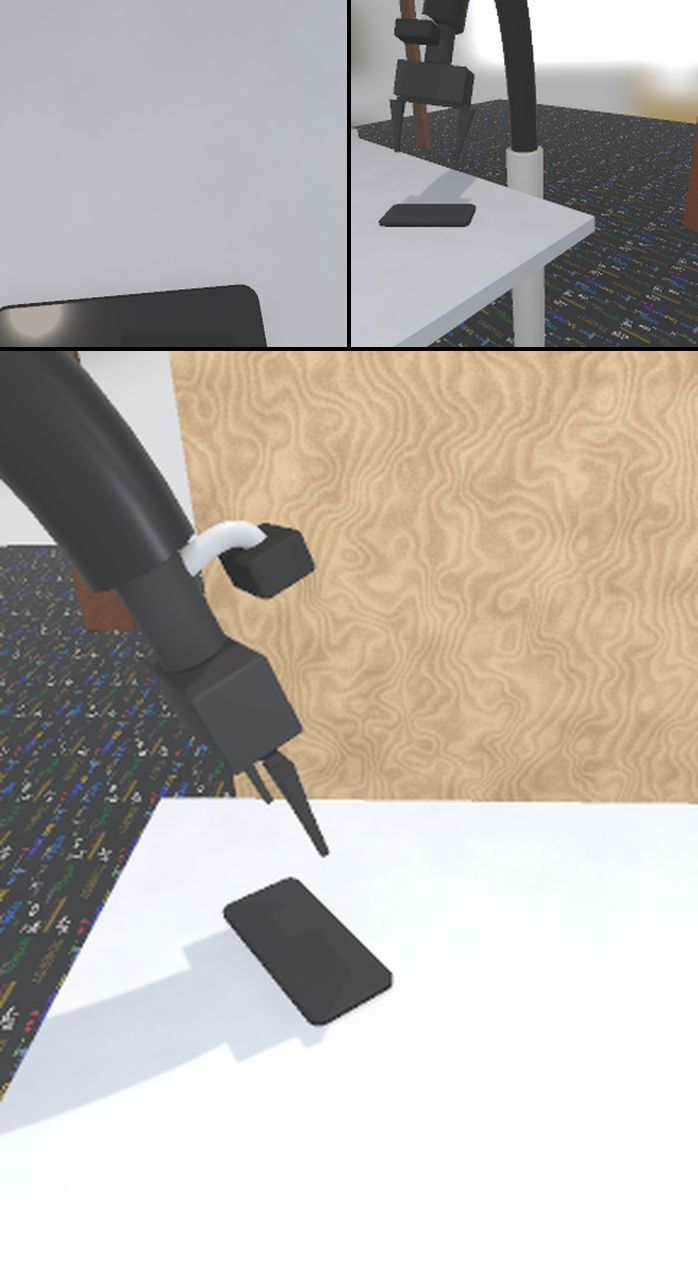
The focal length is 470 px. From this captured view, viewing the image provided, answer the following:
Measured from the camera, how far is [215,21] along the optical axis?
33.3cm

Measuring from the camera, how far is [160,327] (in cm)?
25.3

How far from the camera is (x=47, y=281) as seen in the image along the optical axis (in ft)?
0.848

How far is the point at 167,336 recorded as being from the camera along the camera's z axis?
0.826ft

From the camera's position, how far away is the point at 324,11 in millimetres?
350

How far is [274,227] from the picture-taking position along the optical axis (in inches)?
11.41
